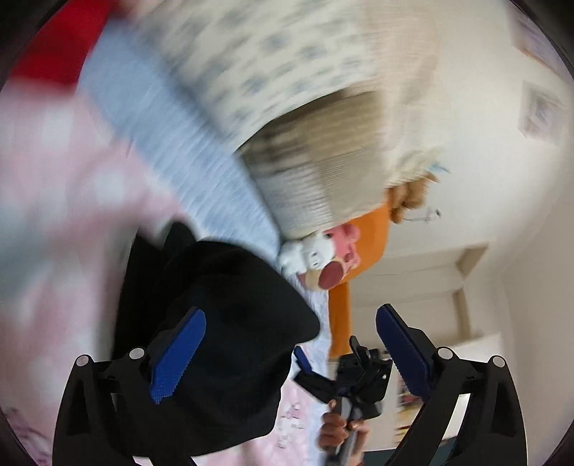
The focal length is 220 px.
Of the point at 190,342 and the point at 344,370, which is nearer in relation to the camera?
the point at 190,342

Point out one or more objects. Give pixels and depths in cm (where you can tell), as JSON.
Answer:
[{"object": "pink bedcover", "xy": [54, 215]}, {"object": "black garment", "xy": [222, 323]}, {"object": "plush toy", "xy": [316, 258], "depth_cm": 70.2}, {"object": "blue quilt", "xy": [201, 172], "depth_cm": 32.7}]

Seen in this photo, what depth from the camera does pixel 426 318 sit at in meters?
2.29

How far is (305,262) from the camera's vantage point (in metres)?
0.71

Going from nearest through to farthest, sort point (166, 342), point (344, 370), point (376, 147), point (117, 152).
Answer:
point (166, 342) → point (117, 152) → point (344, 370) → point (376, 147)

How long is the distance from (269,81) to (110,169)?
0.949 ft

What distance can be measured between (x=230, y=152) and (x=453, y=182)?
4.308 ft

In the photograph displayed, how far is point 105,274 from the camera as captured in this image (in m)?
0.15

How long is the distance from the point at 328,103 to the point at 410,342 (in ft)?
1.74

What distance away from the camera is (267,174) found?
52.0 centimetres

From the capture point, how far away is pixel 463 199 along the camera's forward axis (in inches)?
44.41

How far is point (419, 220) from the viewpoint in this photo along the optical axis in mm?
1364

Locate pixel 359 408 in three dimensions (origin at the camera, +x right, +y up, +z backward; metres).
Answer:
(0.113, -0.264, -0.272)

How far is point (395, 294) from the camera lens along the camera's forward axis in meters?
2.44

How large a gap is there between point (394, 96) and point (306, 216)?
21.29 inches

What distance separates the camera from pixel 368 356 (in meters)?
0.34

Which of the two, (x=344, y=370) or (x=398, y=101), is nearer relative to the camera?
(x=344, y=370)

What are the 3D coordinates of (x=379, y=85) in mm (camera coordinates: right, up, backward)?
(266, 478, -484)
